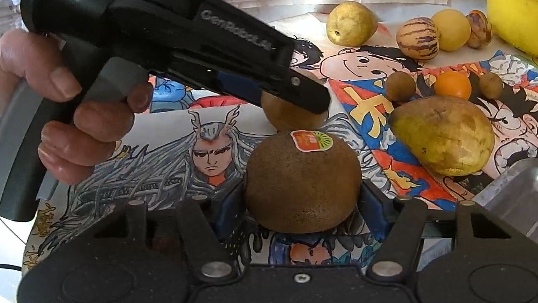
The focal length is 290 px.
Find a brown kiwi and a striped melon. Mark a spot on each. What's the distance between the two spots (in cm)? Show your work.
Brown kiwi: pixel (303, 182), depth ≈ 11.8 cm
Striped melon: pixel (418, 38), depth ≈ 29.2 cm
Gap across the image ≈ 16.7 cm
Depth gap = 29.2 - 11.8 = 17.4 cm
Straight-line distance = sqrt(gap across the image^2 + depth gap^2) = sqrt(16.7^2 + 17.4^2) = 24.1 cm
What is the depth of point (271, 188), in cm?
11.9
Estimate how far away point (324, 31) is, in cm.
36.6
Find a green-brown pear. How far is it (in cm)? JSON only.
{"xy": [443, 135], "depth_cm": 16.2}
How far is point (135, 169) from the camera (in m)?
0.183
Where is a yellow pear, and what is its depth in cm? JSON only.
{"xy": [352, 24], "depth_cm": 31.4}
